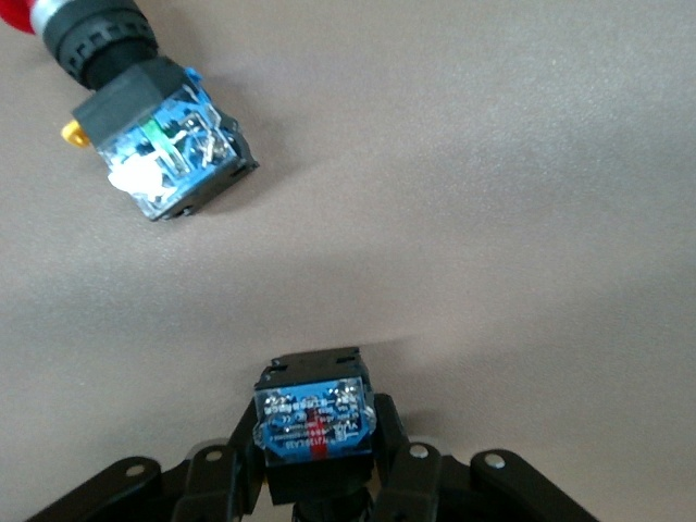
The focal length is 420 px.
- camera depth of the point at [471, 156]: 0.145 m.
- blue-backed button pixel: [313, 418]
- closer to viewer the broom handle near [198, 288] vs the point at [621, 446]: No broom handle in this image.
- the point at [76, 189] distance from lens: 0.151 m.
